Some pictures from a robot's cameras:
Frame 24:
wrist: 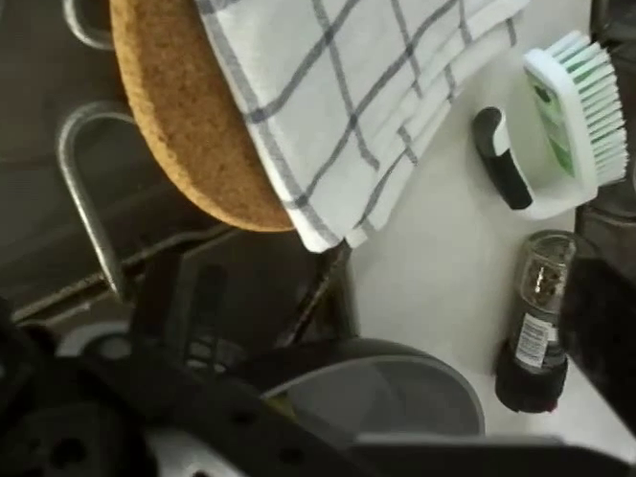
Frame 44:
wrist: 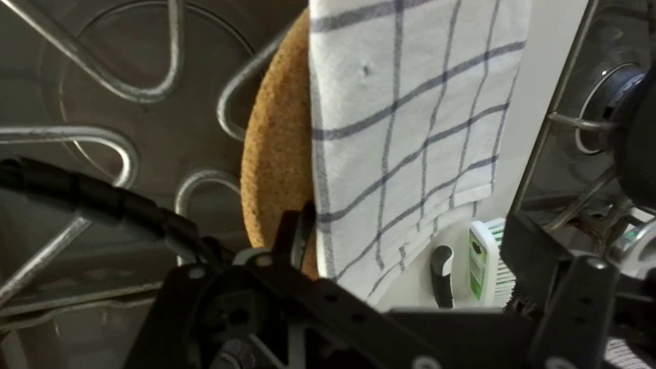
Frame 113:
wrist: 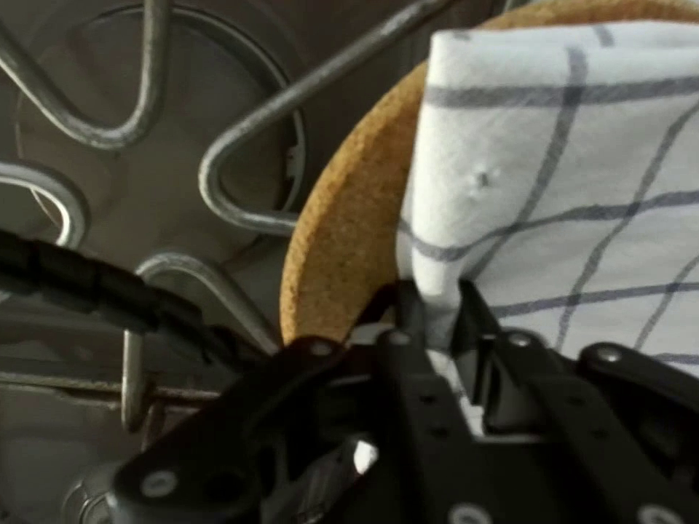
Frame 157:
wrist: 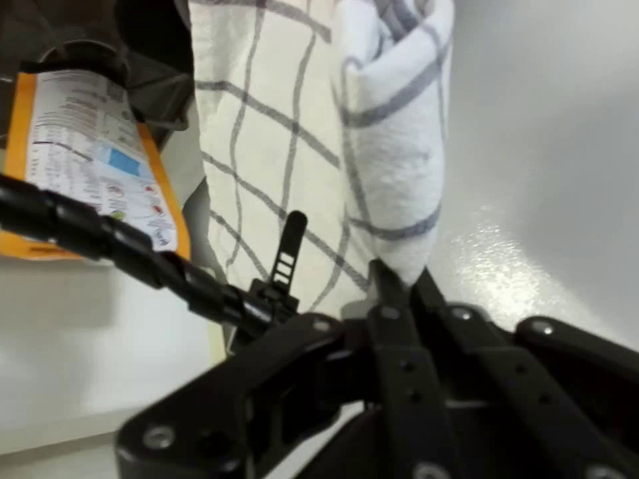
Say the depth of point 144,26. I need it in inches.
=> 13.0in
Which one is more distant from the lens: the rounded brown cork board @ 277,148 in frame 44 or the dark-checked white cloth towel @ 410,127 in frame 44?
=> the dark-checked white cloth towel
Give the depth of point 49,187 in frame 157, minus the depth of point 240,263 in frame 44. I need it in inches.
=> 9.5in
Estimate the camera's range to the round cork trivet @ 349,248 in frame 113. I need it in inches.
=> 6.2in
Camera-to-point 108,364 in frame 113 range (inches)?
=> 9.3in
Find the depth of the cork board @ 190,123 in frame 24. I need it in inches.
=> 8.4in
